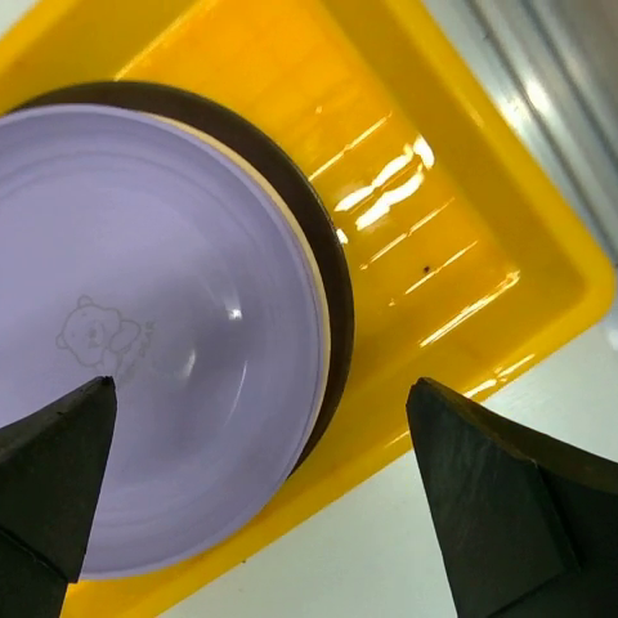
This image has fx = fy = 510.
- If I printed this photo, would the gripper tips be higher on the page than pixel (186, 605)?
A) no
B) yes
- B
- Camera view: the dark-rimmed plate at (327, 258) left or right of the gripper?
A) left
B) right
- B
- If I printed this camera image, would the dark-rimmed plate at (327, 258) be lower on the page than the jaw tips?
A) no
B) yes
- A
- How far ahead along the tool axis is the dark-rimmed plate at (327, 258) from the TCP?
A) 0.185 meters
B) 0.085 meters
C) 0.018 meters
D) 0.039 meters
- B
